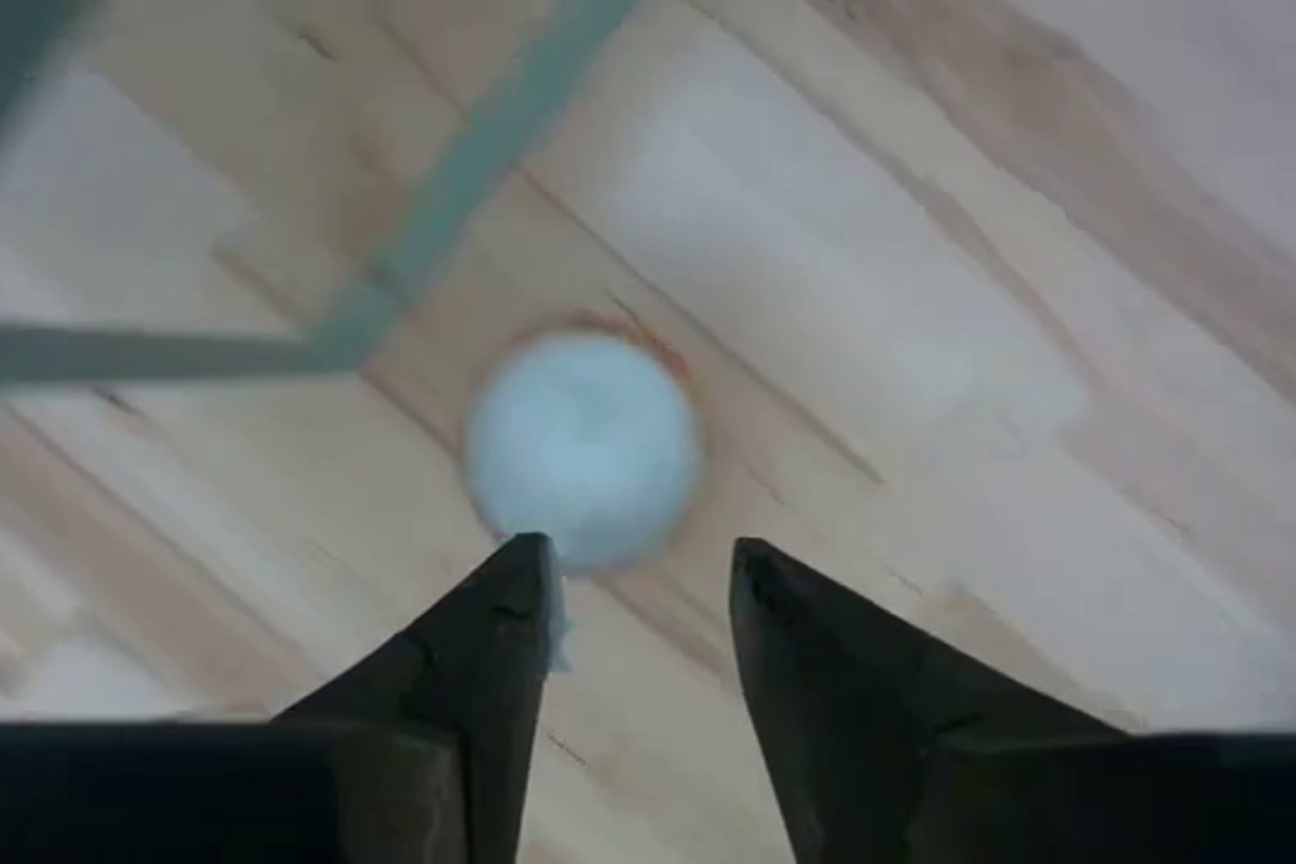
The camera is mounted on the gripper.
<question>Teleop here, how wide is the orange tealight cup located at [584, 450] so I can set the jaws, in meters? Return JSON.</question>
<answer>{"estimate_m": 0.057}</answer>
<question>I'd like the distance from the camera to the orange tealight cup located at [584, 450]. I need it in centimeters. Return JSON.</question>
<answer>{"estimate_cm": 18.2}</answer>
